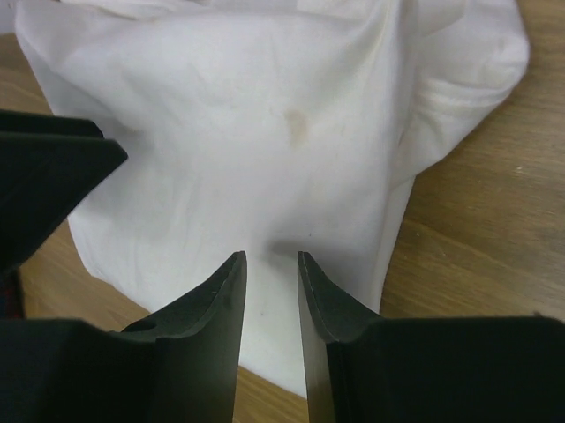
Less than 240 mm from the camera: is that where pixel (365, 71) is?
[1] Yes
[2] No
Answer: 1
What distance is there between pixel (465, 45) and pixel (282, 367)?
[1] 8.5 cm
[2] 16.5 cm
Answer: 2
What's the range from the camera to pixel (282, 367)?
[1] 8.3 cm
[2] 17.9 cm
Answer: 2
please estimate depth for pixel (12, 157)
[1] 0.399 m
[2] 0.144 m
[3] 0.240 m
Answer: 2
